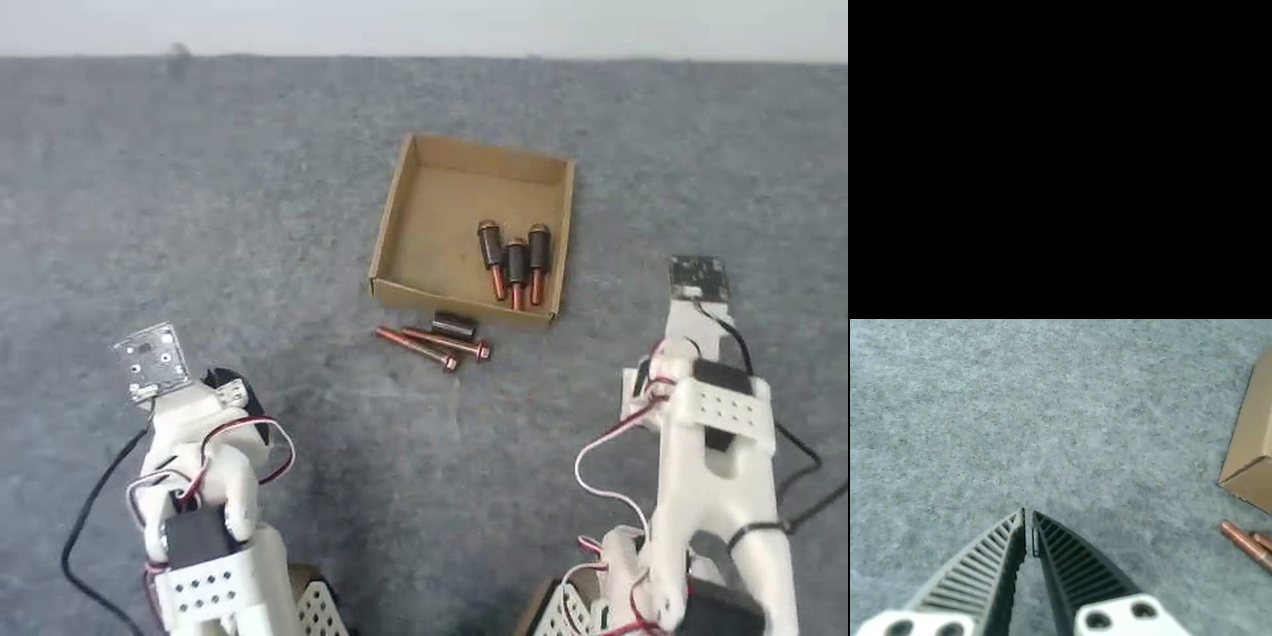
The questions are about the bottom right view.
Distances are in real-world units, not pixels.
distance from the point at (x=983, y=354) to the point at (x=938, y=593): 18.8cm
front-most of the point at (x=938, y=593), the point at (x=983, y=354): the point at (x=938, y=593)
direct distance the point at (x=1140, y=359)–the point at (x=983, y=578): 20.8cm
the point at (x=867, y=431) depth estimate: 18.9cm
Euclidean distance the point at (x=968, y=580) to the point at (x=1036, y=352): 18.7cm
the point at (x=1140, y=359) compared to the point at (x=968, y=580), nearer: the point at (x=968, y=580)
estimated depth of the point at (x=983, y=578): 8.9cm
